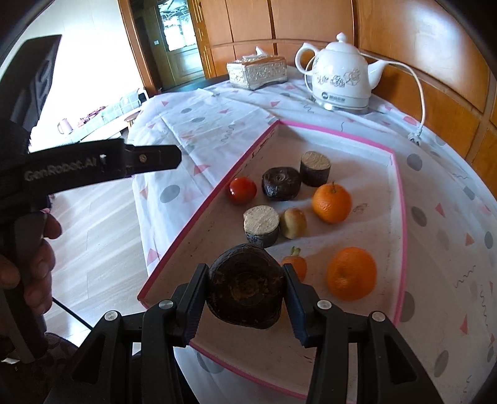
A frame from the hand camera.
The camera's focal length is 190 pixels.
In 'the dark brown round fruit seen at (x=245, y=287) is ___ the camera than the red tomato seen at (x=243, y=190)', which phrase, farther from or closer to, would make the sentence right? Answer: closer to
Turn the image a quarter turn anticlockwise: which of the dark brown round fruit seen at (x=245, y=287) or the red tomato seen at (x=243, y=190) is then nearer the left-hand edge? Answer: the red tomato
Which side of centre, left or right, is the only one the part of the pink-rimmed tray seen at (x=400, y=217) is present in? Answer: right
